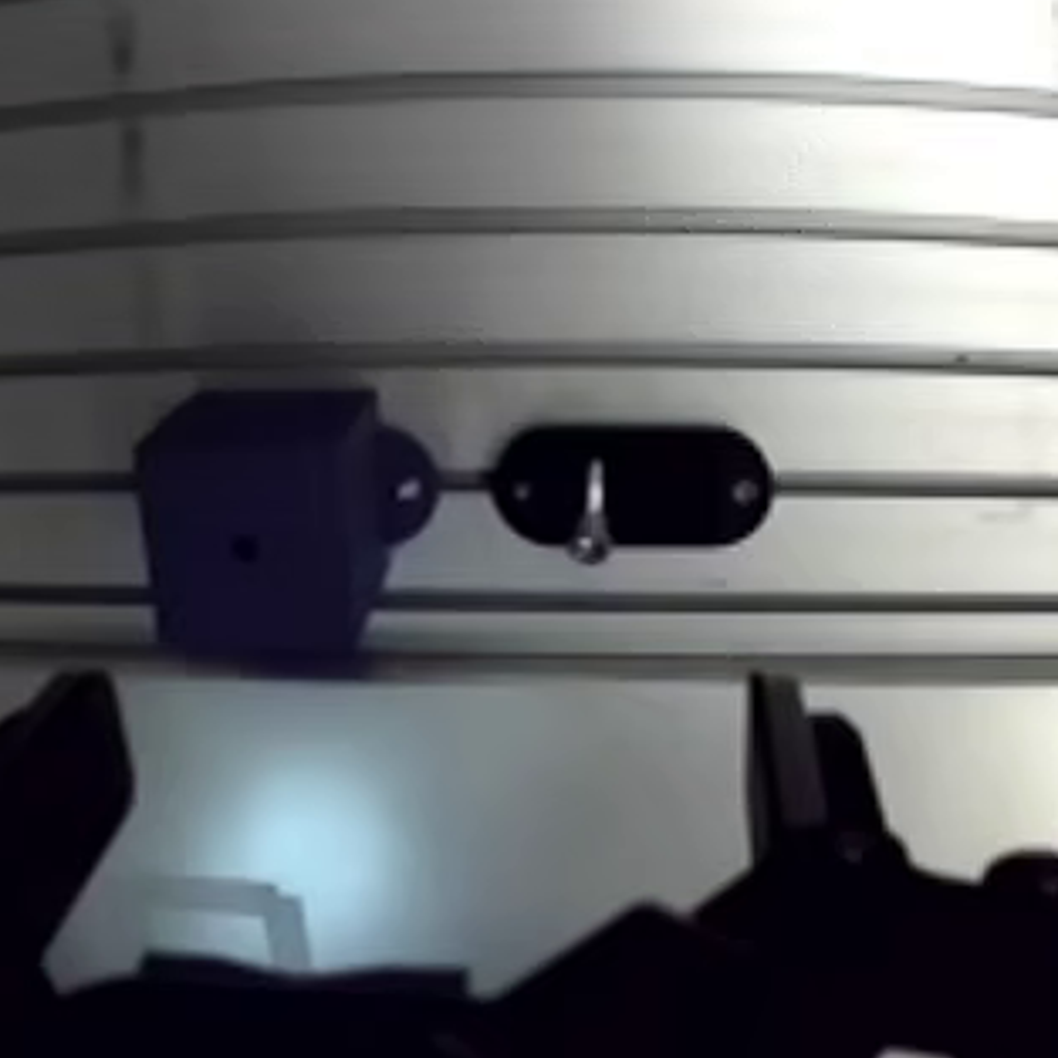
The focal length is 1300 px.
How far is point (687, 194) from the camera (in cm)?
45.2
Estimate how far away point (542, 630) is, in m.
0.518
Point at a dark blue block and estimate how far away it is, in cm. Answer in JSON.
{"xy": [282, 488], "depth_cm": 42.0}
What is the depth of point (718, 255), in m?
0.461
